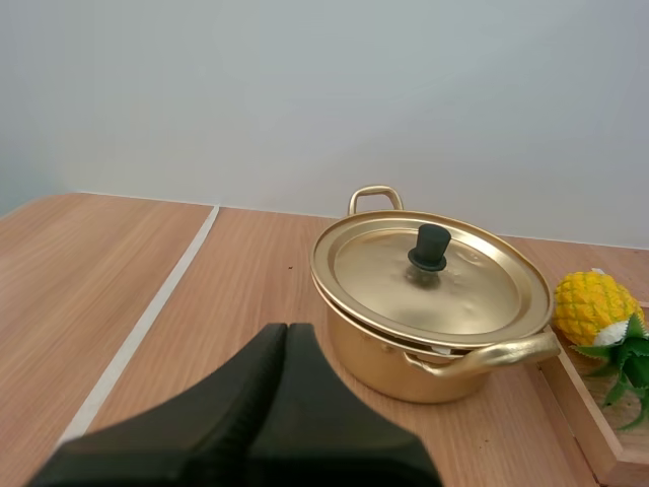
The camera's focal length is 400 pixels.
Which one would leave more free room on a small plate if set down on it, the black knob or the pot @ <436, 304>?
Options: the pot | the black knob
the black knob
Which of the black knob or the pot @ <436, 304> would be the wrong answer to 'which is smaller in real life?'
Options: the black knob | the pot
the pot
